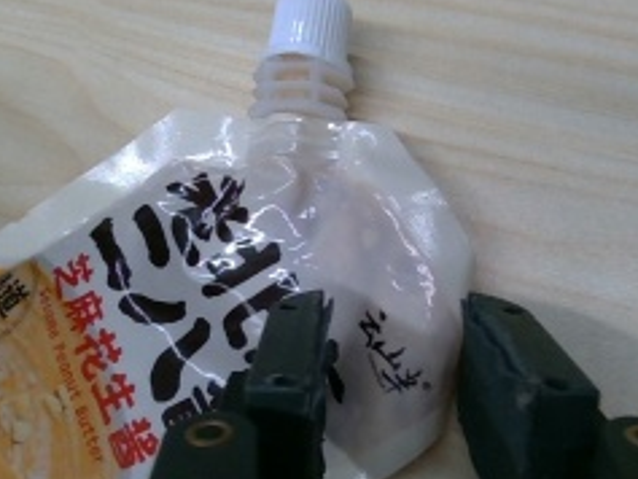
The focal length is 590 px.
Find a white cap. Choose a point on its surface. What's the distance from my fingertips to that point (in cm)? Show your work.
Where the fingertips would meet: at (381, 329), depth ≈ 11.2 cm
White cap: at (313, 14), depth ≈ 12.5 cm
Ahead = object depth - fingertip depth = 12.5 - 11.2 = 1.3 cm
Right of the fingertips ≈ -1.4 cm
Down from the fingertips ≈ -6.7 cm
Total distance = √(ahead² + right² + down²) = √(1.3² + (-1.4)² + (-6.7)²) = 7.0 cm
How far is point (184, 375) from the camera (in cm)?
11.4
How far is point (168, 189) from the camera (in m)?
0.13
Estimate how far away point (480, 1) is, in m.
0.13
